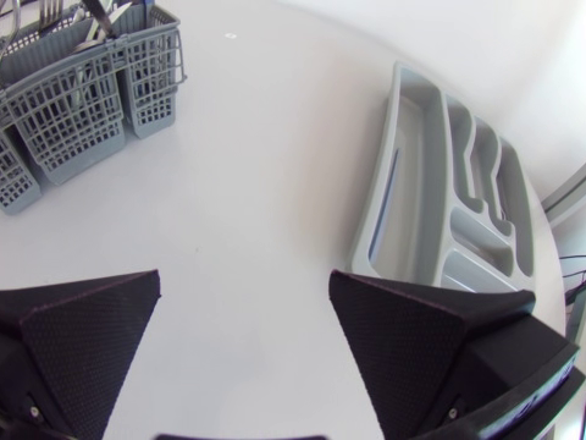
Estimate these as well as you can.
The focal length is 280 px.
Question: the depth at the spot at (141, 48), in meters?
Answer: I'd estimate 0.169 m.

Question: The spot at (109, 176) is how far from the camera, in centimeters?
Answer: About 21.5 cm.

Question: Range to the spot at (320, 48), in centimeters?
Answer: Estimated at 42.9 cm.

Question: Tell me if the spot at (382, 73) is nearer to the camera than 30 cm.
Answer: Nope.

